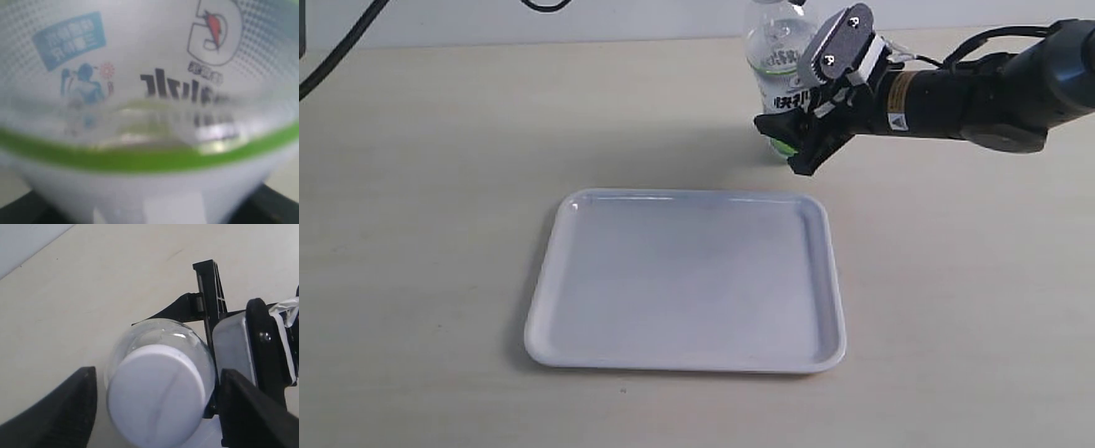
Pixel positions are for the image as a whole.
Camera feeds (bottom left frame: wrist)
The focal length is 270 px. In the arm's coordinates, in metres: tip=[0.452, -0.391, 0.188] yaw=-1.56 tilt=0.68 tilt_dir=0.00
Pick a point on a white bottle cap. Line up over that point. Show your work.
White bottle cap: pixel (157, 397)
Going straight down, the gripper lands at: (161, 388)
Error right in the picture ≈ -0.002 m
Error up in the picture ≈ -0.004 m
Picture right, in the arm's axes = (cos(yaw), sin(yaw)) = (cos(-1.56), sin(-1.56)) = (0.011, -1.000)
Picture up, in the arm's axes = (-sin(yaw), cos(yaw)) = (1.000, 0.011)
Move = error right × picture right + error up × picture up = -0.002 × (0.011, -1.000) + (-0.004) × (1.000, 0.011) = (-0.004, 0.002) m
New position = tip + move = (0.452, -0.391) + (-0.004, 0.002) = (0.448, -0.389) m
Length of the move = √((-0.004)² + 0.002²) = 0.004 m
Lined up before moving (within 0.02 m)? 0.004 < 0.02, so yes
